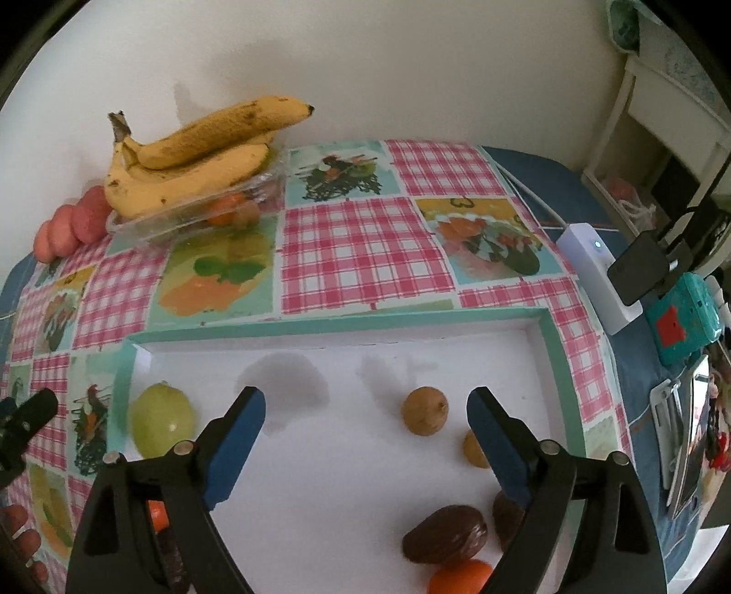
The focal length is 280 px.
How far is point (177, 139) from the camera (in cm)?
17.8
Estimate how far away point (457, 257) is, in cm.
21.4
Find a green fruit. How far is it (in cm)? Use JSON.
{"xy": [163, 415], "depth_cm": 11.9}
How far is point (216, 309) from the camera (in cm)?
19.0
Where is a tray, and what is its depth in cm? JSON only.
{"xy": [331, 487], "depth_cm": 13.7}
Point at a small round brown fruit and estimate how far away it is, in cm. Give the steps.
Position in the image: (425, 409)
Edge pixels: (404, 423), (446, 398)
Size in pixels = √((446 - 404)² + (423 - 398)²) = 49 px
Real size ≈ 2.6 cm
Distance from the camera = focal length · real size / size in pixels = 280 · 2.6 / 49 = 14.9 cm
